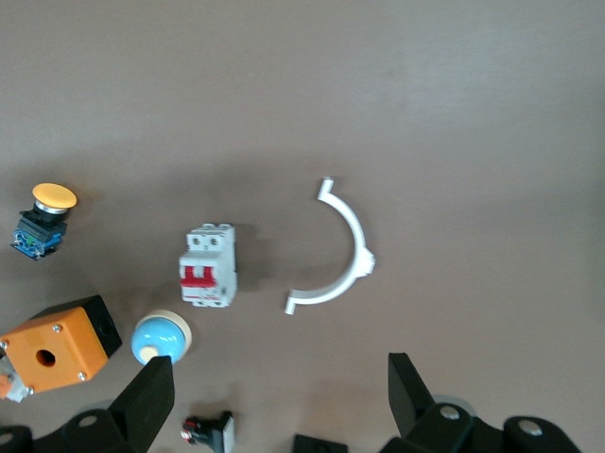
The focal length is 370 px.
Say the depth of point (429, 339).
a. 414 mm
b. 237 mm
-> a.
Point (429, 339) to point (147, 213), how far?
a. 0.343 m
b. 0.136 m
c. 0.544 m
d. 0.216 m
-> a.
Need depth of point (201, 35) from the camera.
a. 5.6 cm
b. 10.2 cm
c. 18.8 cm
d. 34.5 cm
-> d.
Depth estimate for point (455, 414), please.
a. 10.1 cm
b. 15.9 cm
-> a.
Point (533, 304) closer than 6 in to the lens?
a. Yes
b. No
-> b.
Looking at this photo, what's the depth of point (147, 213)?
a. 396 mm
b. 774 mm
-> a.
